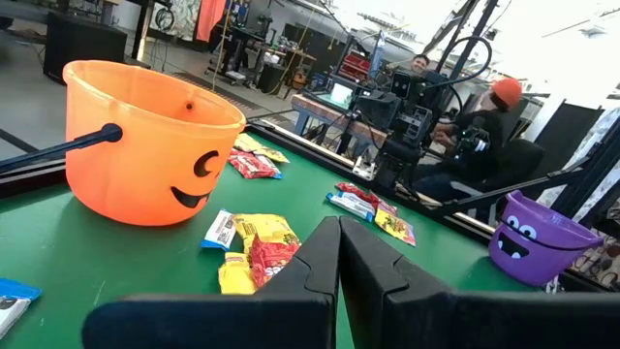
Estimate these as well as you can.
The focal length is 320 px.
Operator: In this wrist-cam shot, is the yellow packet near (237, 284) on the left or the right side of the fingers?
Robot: left
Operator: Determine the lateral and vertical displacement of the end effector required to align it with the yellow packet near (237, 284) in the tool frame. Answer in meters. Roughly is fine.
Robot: left: 0.08m, down: 0.14m
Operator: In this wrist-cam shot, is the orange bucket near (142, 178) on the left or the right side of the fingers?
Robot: left
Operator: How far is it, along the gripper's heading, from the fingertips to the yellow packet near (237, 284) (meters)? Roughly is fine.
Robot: 0.15m
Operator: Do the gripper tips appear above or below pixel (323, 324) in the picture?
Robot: above
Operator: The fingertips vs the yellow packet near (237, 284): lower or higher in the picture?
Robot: higher
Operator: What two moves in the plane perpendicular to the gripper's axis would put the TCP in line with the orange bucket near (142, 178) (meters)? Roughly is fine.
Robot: left: 0.17m, down: 0.04m
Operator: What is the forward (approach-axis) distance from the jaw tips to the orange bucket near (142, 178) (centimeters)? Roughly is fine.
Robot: 17cm
